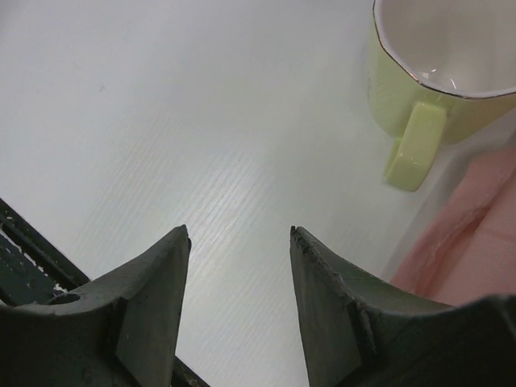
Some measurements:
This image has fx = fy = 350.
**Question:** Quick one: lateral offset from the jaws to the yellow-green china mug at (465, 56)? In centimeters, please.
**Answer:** 15.2 cm to the right

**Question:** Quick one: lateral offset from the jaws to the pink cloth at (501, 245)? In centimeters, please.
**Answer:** 13.9 cm to the right

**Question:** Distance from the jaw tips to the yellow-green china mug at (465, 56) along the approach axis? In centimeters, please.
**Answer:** 13.8 cm

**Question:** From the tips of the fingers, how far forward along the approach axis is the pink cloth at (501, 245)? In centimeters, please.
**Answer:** 1.3 cm

